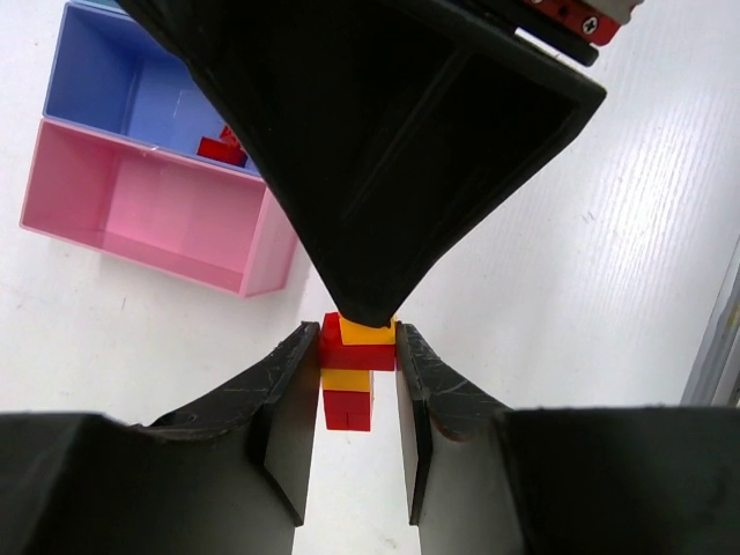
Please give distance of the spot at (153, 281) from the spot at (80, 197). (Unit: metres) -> 0.080
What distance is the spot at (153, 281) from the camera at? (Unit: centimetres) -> 36.3
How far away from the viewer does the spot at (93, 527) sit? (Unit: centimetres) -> 3.6
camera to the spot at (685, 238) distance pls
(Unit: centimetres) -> 30.3
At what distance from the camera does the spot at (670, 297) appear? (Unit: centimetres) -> 30.7
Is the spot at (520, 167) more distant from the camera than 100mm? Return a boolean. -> False
